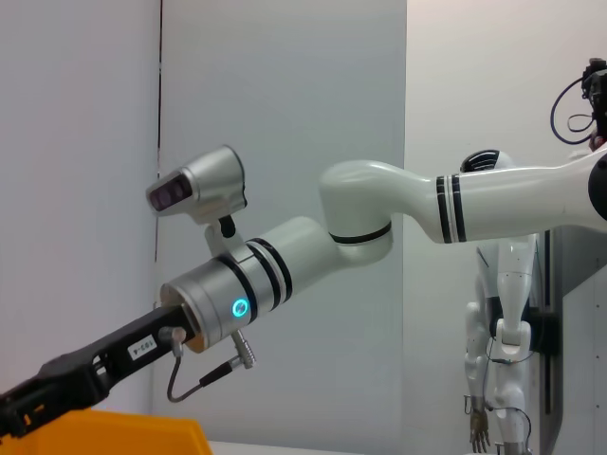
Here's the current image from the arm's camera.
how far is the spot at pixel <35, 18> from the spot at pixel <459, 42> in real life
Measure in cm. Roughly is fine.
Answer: 198 centimetres
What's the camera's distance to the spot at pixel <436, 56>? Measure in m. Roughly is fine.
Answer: 2.34 metres
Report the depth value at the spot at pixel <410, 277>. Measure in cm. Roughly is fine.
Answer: 237 centimetres
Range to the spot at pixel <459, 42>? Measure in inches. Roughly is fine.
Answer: 91 inches
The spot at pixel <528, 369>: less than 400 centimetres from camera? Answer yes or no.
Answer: yes
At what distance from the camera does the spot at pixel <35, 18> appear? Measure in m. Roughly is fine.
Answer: 0.65 metres
